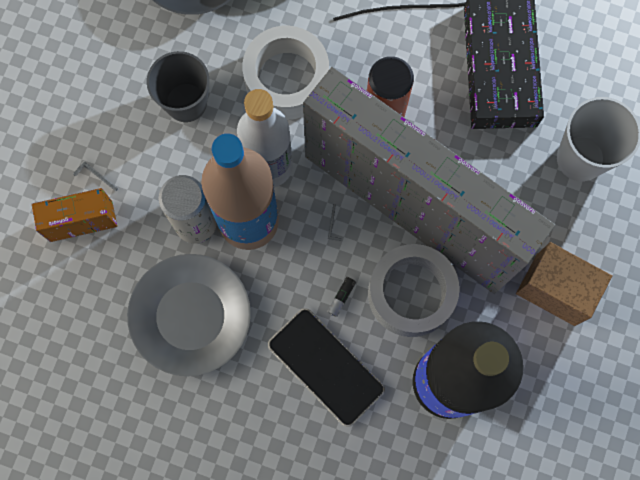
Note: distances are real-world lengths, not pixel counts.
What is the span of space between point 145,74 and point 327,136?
0.308m

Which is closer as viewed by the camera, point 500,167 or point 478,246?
point 478,246

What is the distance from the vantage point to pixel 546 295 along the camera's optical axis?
115.4 centimetres

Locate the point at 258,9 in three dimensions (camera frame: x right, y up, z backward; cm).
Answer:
(-8.1, 30.5, -130.5)

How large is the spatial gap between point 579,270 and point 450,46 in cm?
34.8

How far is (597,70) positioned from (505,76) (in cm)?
13.7

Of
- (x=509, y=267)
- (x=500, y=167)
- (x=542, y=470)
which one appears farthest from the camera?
(x=500, y=167)

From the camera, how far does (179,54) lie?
3.976 ft

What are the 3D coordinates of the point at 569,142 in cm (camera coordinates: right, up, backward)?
(29.2, 11.4, -115.5)

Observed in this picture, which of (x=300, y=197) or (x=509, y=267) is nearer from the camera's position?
(x=509, y=267)

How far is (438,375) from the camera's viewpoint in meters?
0.968

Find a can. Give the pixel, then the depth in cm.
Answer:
(187, 208), 110.9 cm

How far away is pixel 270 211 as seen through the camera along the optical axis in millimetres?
1122

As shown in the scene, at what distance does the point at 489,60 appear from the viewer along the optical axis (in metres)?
1.246

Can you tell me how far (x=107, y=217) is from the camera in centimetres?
118.9

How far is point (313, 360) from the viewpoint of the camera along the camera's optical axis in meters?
1.199

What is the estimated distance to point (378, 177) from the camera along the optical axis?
1119mm

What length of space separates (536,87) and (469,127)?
9.7 centimetres
